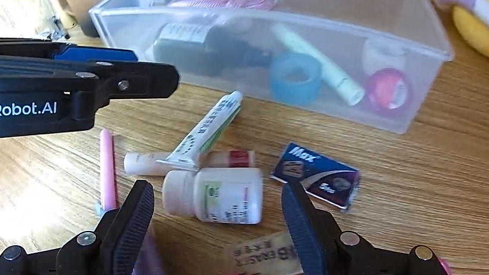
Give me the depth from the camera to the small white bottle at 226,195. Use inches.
5 inches.
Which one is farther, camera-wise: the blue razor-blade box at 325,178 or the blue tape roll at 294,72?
The blue tape roll.
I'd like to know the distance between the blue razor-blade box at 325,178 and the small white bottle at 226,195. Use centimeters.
6 centimeters.
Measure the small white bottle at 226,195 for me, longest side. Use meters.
0.05 meters.
